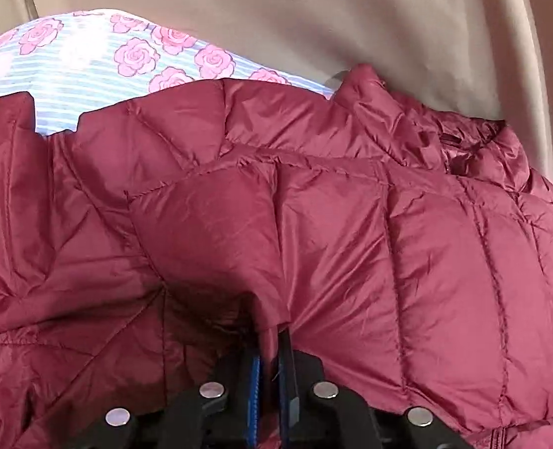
| the point at (138, 282) or the beige curtain at (320, 3) nearer camera | the point at (138, 282) |
| distant one of the point at (368, 94), the jacket at (444, 267) | the point at (368, 94) |
| the point at (165, 75) z-depth | 18.6 centimeters |
| nearer to lens (the point at (351, 145) / the point at (286, 188)) | the point at (286, 188) |
| estimated depth of the point at (167, 340) | 13.7 centimeters |
| camera range to the point at (177, 261) | 12.7 centimeters |
